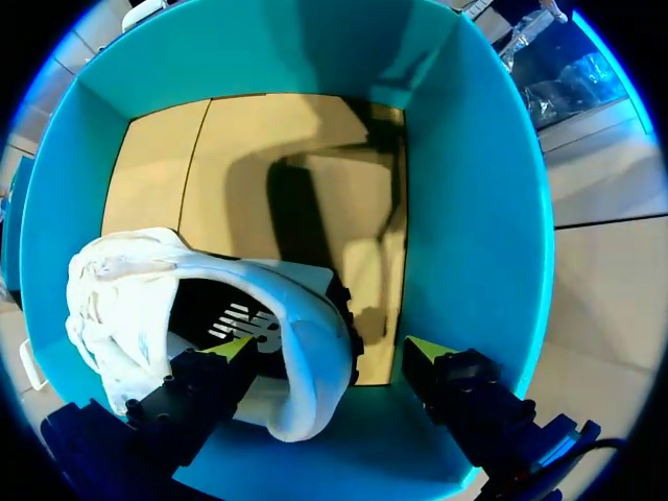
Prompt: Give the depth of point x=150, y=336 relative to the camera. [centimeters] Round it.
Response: 7

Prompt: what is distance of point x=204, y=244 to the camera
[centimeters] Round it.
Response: 17

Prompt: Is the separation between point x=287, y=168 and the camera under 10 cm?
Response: Nope

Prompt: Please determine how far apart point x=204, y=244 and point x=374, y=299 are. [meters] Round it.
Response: 0.16

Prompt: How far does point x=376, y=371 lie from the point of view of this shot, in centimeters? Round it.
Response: 18

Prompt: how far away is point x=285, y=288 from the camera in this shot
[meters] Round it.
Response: 0.10

